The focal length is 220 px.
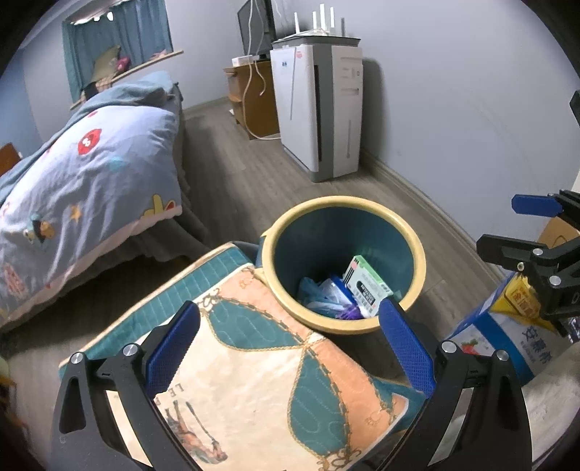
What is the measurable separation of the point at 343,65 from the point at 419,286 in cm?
73.7

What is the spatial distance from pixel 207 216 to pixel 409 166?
2.624ft

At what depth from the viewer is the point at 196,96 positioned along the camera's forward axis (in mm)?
2235

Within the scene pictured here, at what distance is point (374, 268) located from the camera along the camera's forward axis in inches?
18.57

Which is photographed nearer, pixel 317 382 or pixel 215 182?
pixel 317 382

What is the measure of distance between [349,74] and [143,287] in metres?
1.028

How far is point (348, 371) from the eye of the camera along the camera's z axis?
0.238 metres

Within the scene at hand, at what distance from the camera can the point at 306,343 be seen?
0.886 ft

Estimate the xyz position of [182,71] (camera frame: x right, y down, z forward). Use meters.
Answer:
(-1.310, -2.056, 1.905)

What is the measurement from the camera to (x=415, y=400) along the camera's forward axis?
21.5 cm

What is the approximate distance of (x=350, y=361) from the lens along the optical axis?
25.0 cm

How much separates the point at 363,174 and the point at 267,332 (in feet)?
2.812

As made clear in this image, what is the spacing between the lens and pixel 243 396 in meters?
0.229

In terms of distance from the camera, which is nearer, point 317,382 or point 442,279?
point 317,382

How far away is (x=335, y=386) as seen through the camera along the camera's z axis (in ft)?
0.748

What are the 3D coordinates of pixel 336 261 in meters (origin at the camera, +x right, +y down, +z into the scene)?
(0.110, 0.050, 0.515)

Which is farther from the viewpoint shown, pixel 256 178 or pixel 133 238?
pixel 256 178

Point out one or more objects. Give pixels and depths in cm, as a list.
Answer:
- patterned cushion (254,366): 25.7 cm
